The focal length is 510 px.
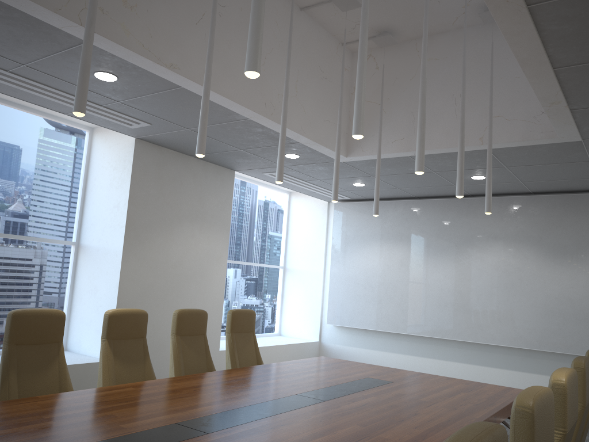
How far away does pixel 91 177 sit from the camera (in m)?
7.24

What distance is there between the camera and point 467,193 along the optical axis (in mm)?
8883

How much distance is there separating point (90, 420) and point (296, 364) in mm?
2828

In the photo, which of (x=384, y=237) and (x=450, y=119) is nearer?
(x=450, y=119)

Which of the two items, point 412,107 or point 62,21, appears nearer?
point 62,21

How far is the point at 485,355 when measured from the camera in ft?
28.2

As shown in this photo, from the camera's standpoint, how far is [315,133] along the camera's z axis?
6.34m

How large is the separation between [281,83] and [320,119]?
33.8 inches

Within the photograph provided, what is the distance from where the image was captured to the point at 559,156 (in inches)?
246

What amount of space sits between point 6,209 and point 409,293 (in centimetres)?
659

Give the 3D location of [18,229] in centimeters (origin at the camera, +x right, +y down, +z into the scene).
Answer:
(-354, 11, 654)

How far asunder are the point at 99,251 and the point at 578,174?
6606 mm

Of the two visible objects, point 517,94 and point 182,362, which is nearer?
point 182,362

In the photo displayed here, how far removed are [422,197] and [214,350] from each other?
15.3 feet

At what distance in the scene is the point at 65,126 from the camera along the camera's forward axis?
7082mm

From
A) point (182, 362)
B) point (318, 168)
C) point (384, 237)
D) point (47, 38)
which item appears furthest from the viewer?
point (384, 237)

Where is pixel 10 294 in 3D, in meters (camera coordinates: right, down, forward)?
(-3.59, 0.93, 6.45)

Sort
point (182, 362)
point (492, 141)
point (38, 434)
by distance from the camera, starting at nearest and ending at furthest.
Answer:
point (38, 434)
point (182, 362)
point (492, 141)

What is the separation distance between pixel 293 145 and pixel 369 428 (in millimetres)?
4199

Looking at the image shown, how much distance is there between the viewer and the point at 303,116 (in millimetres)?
6122

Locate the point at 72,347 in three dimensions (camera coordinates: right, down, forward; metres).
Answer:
(-3.02, 1.71, 6.92)

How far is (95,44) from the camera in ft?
13.2

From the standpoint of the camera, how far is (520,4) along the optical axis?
3.07m
